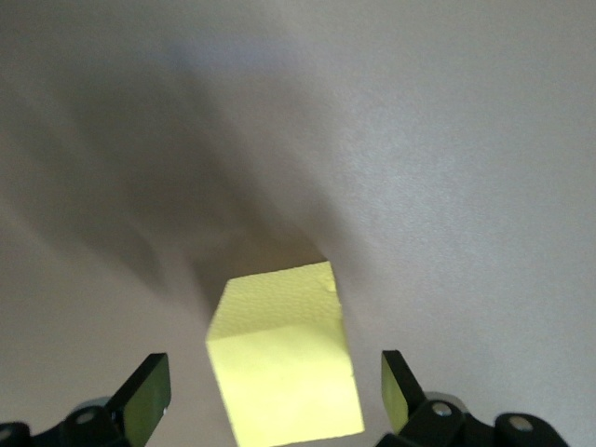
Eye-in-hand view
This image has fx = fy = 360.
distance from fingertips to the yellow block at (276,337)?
Estimated at 2.0 centimetres.
